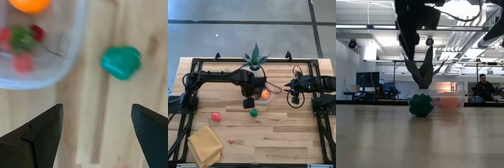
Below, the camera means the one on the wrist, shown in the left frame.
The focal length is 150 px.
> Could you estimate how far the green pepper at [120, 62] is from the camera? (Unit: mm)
207 mm
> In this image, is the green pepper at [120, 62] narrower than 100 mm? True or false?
True
